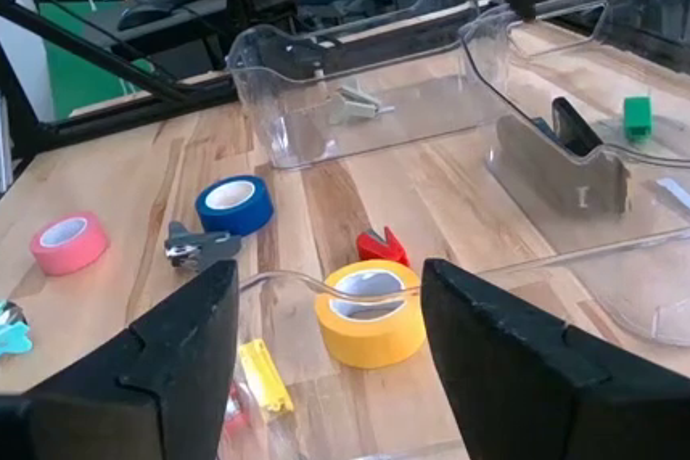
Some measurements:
[request] Sorting the blue roll seen at x=234, y=203 and the yellow tape roll seen at x=372, y=333 by pixel row counted from the top, largest first, which ends up first in the list: the yellow tape roll seen at x=372, y=333 or the blue roll seen at x=234, y=203?
A: the blue roll B: the yellow tape roll
[reply] B
[request] A caption banner slides in from one edge of the photo. From which edge, top or bottom, must it come to cover the blue roll seen at x=234, y=203 before the yellow tape roll seen at x=372, y=333?
A: bottom B: top
[reply] B
[request] If this image were spun half a turn, would the gripper appear left of the pink tape roll seen at x=69, y=243?
A: yes B: no
[reply] A
[request] For someone standing behind the camera and facing the same way, is the pink tape roll seen at x=69, y=243 to their right or left of the blue roll seen at x=234, y=203?
A: left B: right
[reply] A
[request] If you edit the photo so the yellow tape roll seen at x=372, y=333 and the blue roll seen at x=234, y=203 trade places, would the yellow tape roll seen at x=372, y=333 then be on the right or left of the blue roll seen at x=234, y=203?
A: right B: left
[reply] B
[request] With view-space z negative in front of the camera, would the yellow tape roll seen at x=372, y=333 or the blue roll seen at x=234, y=203 have a z of greater magnitude? Select the blue roll seen at x=234, y=203 or the yellow tape roll seen at x=372, y=333.
A: the yellow tape roll B: the blue roll
[reply] B
